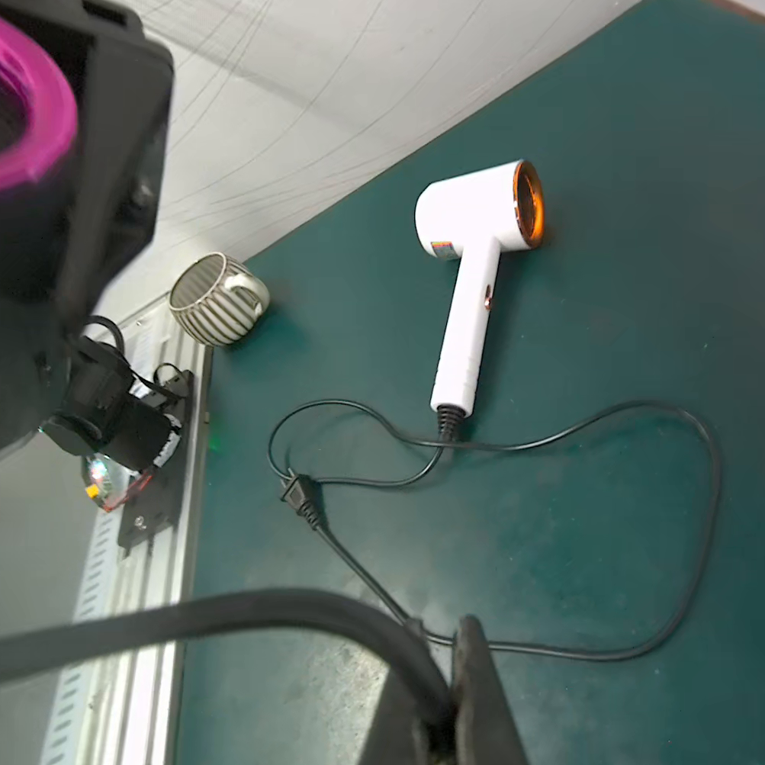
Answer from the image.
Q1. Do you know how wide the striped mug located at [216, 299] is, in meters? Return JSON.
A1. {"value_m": 0.11}

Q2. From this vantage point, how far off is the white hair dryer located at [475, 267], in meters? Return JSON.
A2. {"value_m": 0.48}

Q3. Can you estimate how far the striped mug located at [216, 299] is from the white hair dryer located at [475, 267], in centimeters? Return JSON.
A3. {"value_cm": 32}

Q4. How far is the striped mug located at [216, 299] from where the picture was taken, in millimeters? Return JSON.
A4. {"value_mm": 602}

